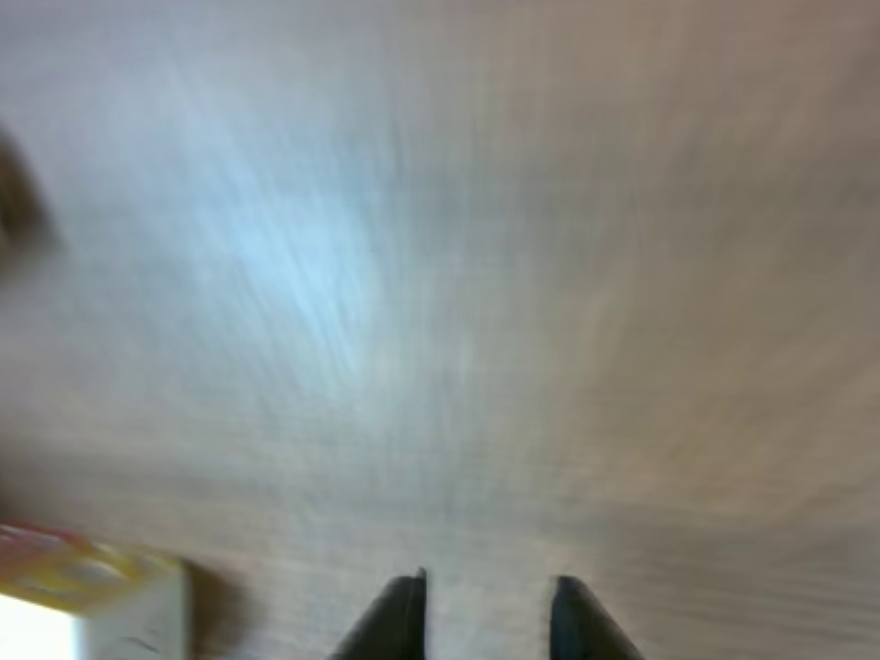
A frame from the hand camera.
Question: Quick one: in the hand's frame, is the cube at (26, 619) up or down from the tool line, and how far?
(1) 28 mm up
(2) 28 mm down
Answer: 2

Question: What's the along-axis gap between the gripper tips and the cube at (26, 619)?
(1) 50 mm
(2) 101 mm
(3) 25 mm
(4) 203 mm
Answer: 3

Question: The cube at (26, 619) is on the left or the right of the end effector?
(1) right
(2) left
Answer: 2

